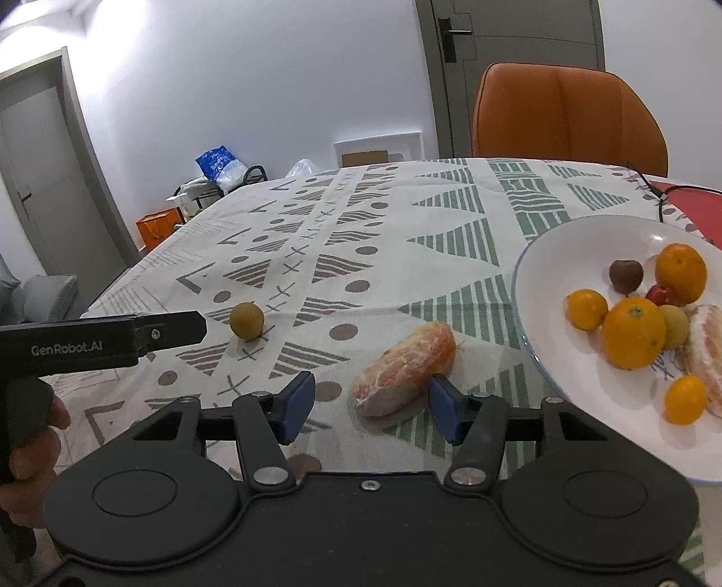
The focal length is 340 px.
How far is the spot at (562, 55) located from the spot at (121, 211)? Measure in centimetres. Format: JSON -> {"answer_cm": 311.2}
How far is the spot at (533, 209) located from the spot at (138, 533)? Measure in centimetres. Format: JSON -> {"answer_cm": 35.5}
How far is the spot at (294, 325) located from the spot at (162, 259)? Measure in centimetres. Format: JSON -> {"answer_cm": 27.4}
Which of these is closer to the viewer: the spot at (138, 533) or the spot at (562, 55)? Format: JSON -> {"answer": "spot at (138, 533)"}
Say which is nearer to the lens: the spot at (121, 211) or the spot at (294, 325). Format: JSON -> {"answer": "spot at (294, 325)"}
